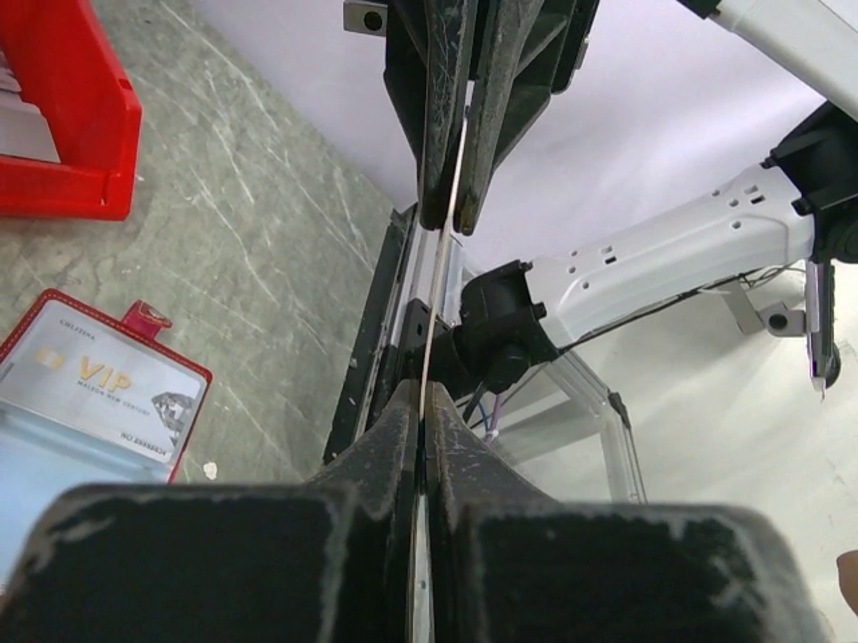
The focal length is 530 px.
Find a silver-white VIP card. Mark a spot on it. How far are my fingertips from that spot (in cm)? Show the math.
Where the fingertips would meet: pixel (432, 391), depth ≈ 14.9 cm
Silver-white VIP card: pixel (73, 369), depth ≈ 26.6 cm
Forward = object depth - fingertip depth = 26.6 - 14.9 = 11.7 cm
Right of the fingertips ≈ -18.3 cm
Down from the fingertips ≈ 0.4 cm
Total distance = sqrt(forward^2 + right^2 + down^2) = sqrt(11.7^2 + (-18.3)^2 + 0.4^2) = 21.7 cm
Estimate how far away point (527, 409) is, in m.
0.839
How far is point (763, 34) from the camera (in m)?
0.245
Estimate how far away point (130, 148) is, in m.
0.300
